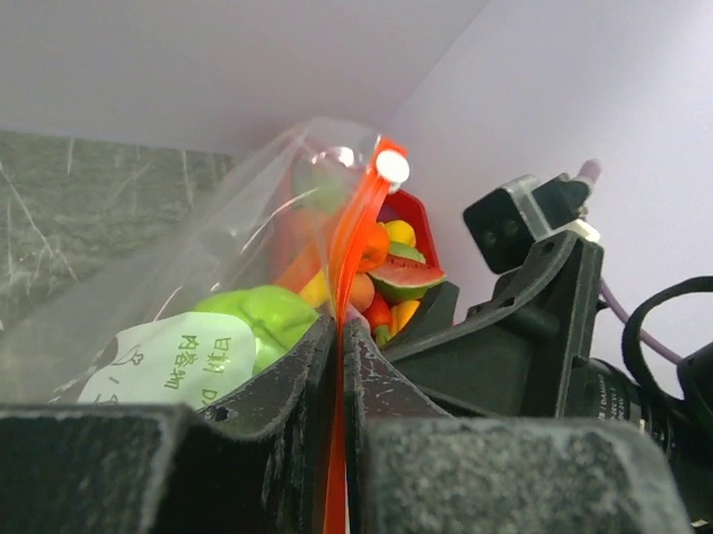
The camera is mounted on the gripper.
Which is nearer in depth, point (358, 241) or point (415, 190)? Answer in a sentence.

Pretty sure it's point (358, 241).

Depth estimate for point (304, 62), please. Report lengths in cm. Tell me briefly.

69.4 centimeters.

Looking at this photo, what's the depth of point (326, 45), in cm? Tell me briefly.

68.8 centimeters, roughly.

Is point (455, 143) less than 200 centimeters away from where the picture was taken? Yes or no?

yes

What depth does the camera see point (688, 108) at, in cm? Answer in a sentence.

The depth is 61.8 centimeters.

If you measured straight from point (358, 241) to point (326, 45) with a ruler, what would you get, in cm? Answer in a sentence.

I'd say 61.6 centimeters.

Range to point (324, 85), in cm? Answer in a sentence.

That's 75.5 centimeters.

